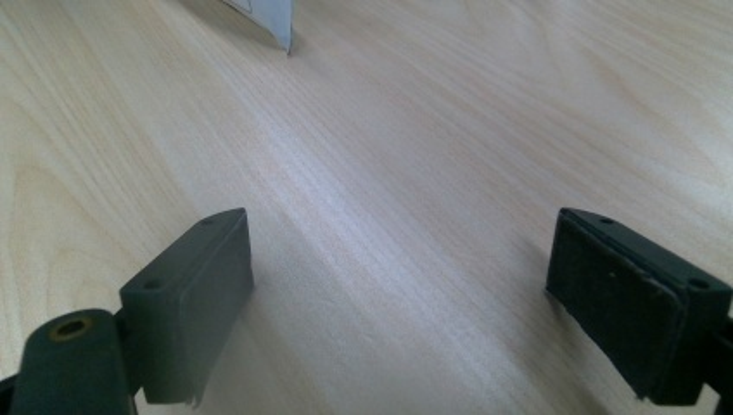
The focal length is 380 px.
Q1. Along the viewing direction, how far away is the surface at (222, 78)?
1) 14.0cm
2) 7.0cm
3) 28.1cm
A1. 1)

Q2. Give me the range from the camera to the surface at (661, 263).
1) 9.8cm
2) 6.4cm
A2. 2)

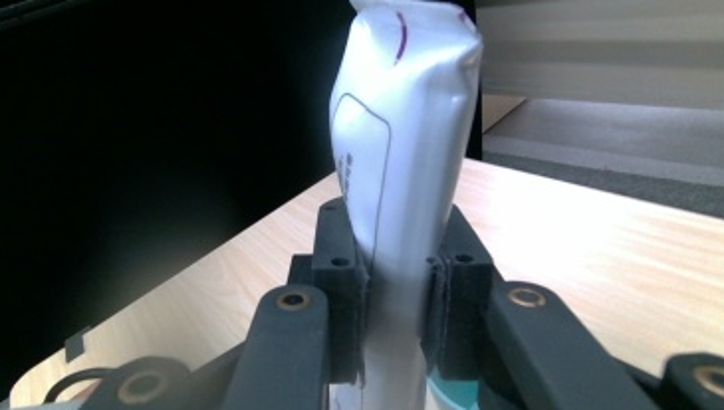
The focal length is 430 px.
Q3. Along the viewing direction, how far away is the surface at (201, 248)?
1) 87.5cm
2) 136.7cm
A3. 2)

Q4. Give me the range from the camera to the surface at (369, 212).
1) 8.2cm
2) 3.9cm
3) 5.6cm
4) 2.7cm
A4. 1)

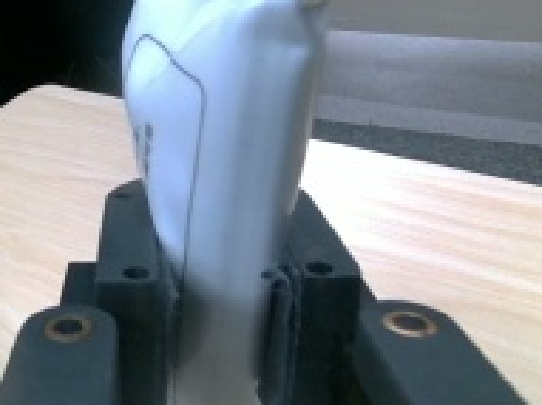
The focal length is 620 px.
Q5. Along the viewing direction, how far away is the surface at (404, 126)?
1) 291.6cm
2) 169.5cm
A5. 2)

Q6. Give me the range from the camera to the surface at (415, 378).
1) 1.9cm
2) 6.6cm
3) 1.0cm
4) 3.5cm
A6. 2)

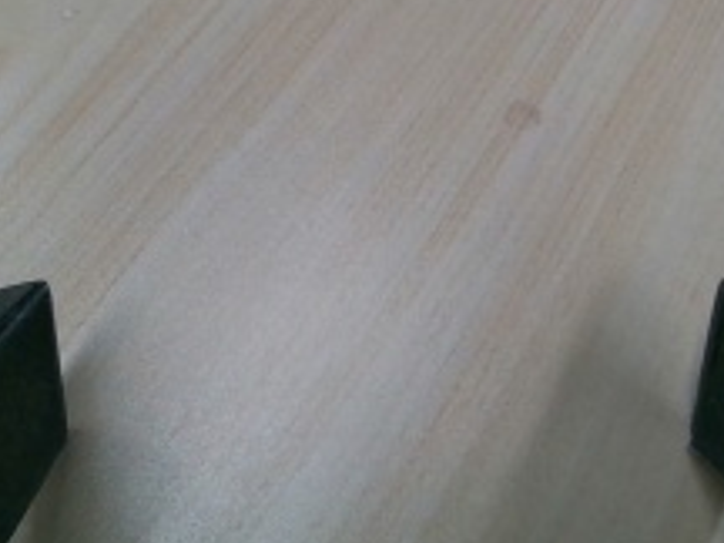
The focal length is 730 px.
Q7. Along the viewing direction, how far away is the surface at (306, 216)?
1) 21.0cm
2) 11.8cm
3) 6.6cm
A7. 2)

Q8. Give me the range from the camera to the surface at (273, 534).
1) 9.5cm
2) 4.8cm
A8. 1)

